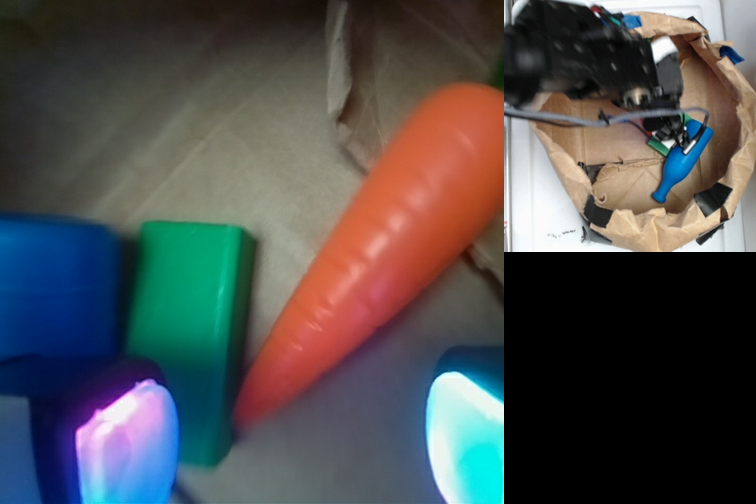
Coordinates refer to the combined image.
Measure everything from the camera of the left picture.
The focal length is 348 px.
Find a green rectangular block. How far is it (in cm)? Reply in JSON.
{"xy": [193, 326], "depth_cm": 9.0}
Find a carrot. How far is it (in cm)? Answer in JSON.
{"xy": [397, 253], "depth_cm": 7.8}
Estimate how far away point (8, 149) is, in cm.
9.3
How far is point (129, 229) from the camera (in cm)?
10.7
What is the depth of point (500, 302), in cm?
9.6
